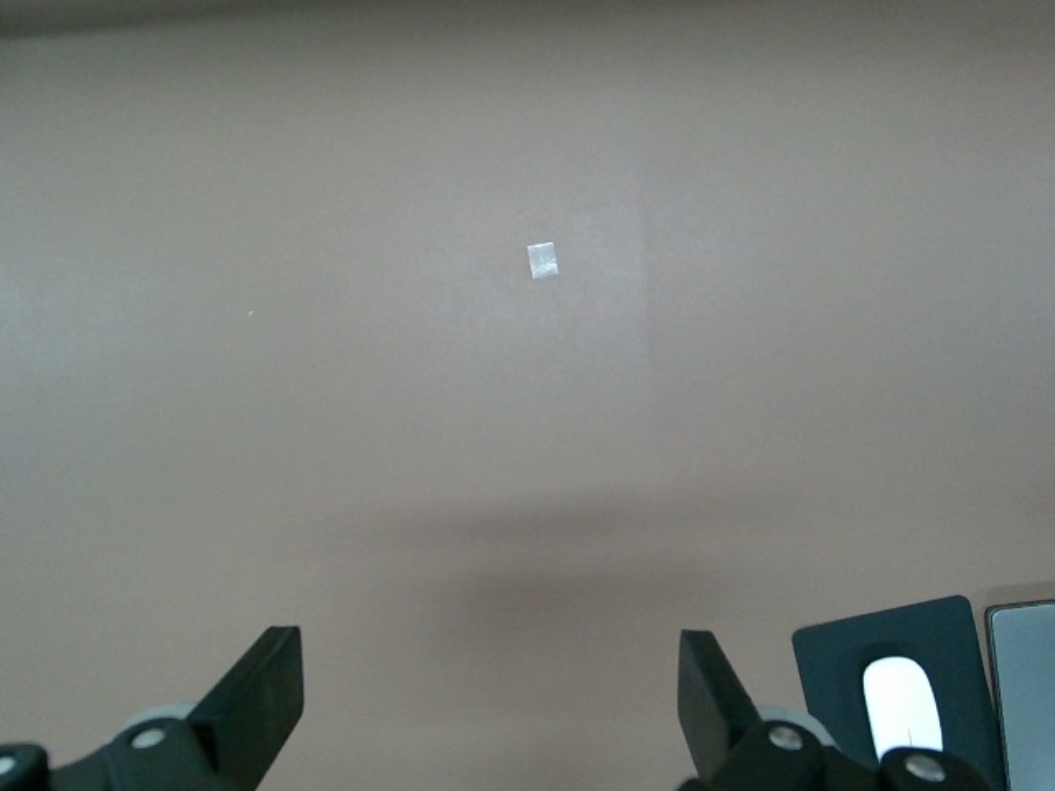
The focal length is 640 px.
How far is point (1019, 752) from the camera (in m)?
0.56
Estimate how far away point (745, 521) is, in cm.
57.8
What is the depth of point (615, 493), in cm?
58.5
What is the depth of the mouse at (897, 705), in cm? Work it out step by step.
Real span ≈ 5.7 cm
Edge pixels: (868, 710), (934, 699)
Apparent span = sqrt((934 - 868)^2 + (710 - 699)^2) = 67 px
Distance = focal length * real span / apparent span = 640 * 5.7 / 67 = 54.4 cm
